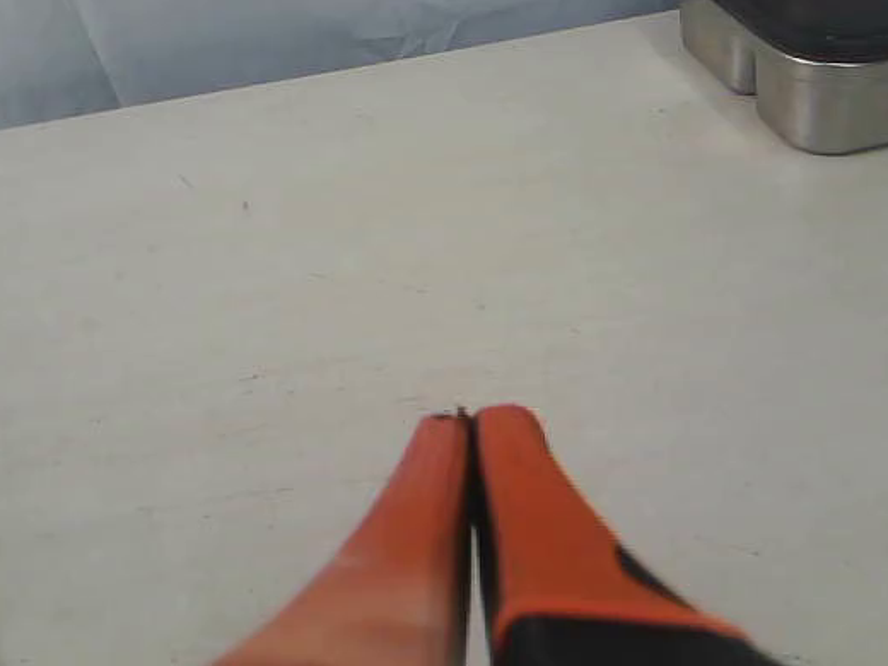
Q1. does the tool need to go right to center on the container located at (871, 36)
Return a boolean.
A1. True

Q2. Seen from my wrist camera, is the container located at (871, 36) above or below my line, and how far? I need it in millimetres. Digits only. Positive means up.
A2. 23

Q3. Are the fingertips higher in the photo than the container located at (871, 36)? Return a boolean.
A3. False

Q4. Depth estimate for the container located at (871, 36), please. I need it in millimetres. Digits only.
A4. 444

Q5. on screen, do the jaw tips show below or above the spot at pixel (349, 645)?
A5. Above

